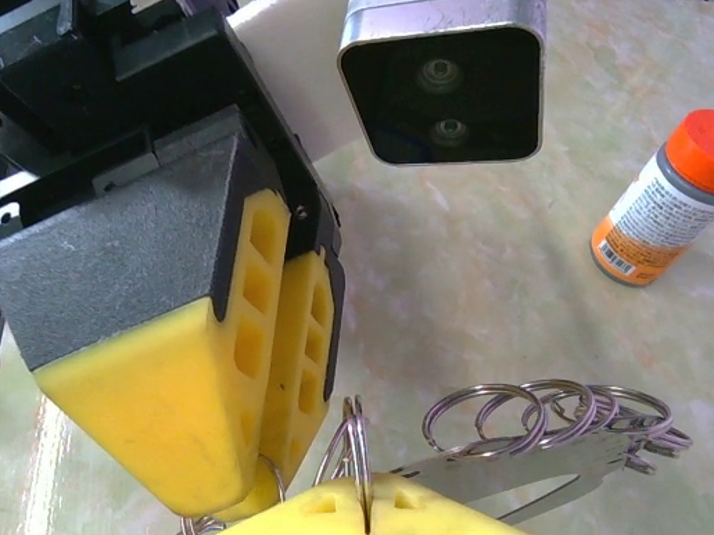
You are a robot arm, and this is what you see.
The surface at (327, 516) appears at a camera distance of 2.9 inches.
From where the picture was taken, the surface at (369, 510) is about 3.0 inches away.
The surface at (674, 212) lies at roughly 12.3 inches from the camera.
Of the pair the surface at (232, 88) and the surface at (531, 492), the one farther out is the surface at (531, 492).
The range from the camera to the surface at (223, 352) is 3.5 inches.
Straight-line distance, the surface at (232, 88) to the surface at (531, 492): 10.0 inches.
The straight-line distance between the surface at (97, 513) and the surface at (369, 510) is 8.7 inches.
A string stretched from the surface at (223, 352) to the surface at (674, 212) would measure 12.1 inches.
